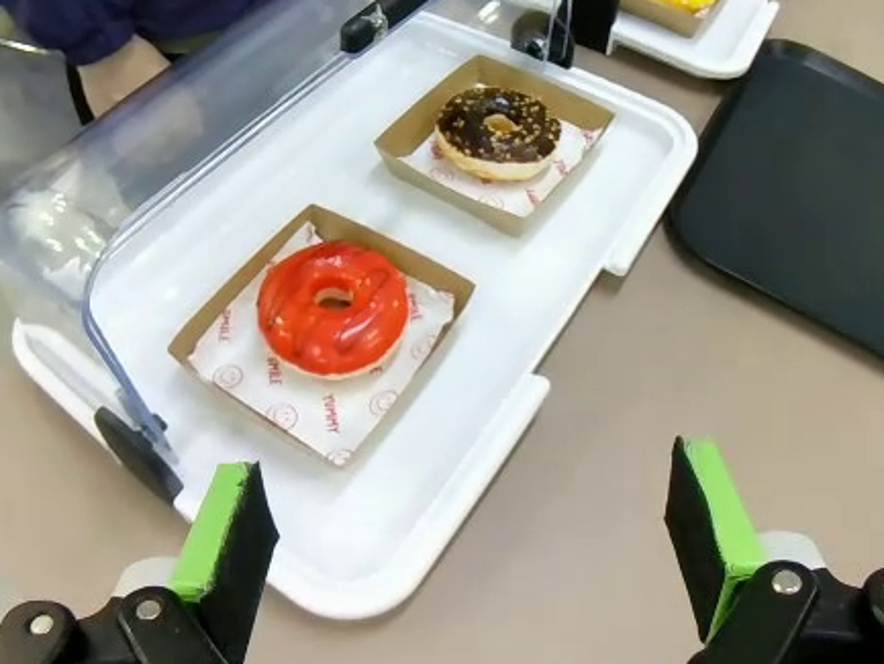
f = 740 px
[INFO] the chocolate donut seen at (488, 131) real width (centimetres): 9.0
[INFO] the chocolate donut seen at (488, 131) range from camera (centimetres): 53.2
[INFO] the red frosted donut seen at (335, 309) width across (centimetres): 8.9
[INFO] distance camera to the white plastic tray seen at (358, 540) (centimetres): 37.8
